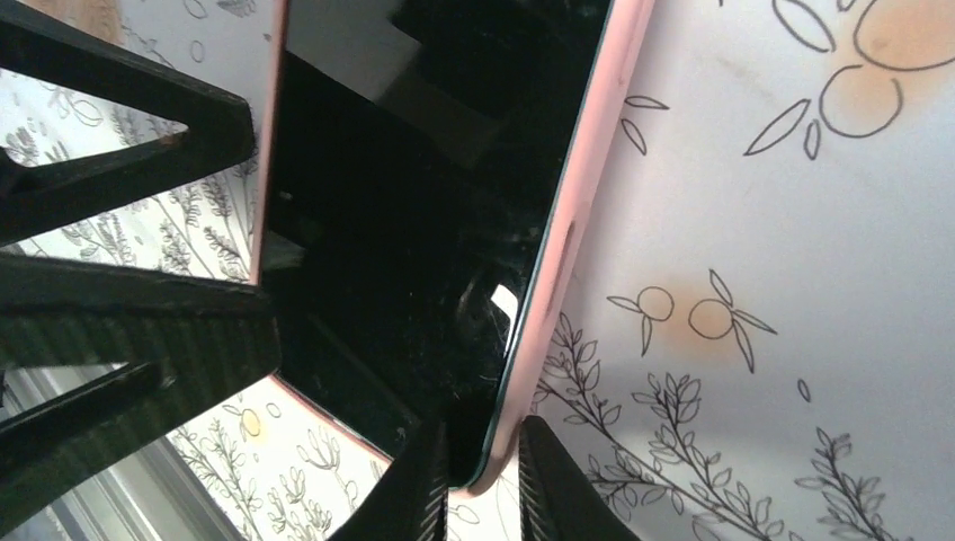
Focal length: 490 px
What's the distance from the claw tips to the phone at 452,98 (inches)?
About 2.6 inches straight-line.
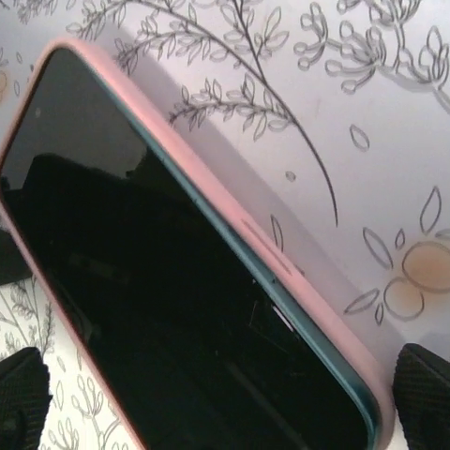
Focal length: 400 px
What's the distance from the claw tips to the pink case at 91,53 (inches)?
About 4.1 inches straight-line.
